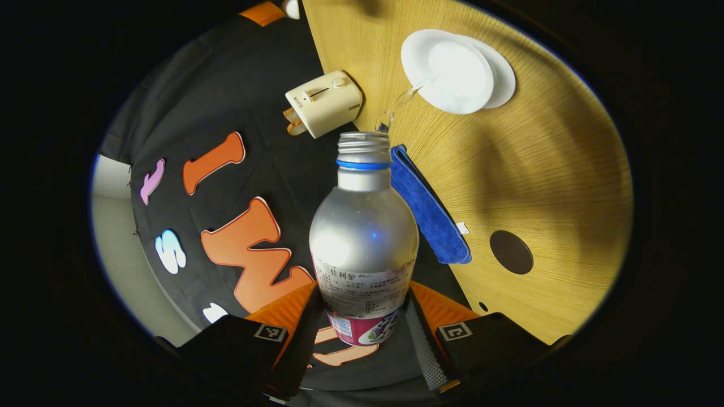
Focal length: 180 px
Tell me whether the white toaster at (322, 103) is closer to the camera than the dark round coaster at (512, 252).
No

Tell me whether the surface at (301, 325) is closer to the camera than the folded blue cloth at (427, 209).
Yes

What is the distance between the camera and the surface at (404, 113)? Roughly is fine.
Approximately 29 centimetres

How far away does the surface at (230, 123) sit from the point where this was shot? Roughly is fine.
Approximately 41 centimetres

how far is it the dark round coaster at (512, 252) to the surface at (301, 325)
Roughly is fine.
Approximately 30 centimetres

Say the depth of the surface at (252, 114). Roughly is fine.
Approximately 42 centimetres

